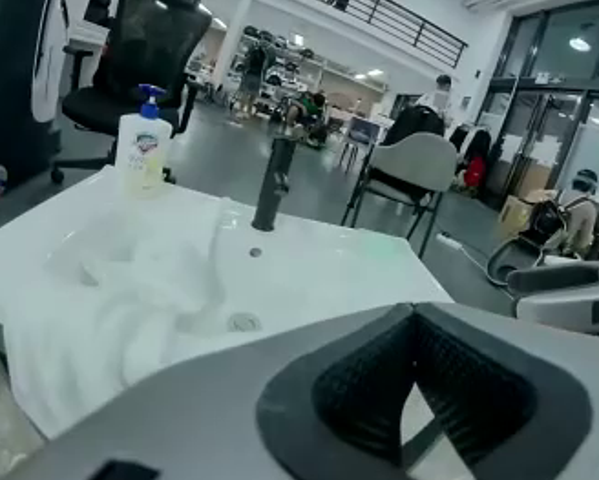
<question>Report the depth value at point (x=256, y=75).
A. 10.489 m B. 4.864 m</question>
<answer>B.</answer>
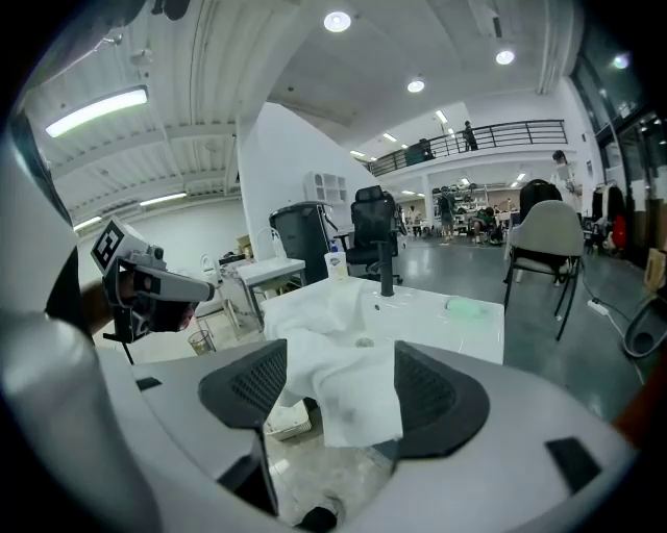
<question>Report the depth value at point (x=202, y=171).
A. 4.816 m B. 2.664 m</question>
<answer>B.</answer>
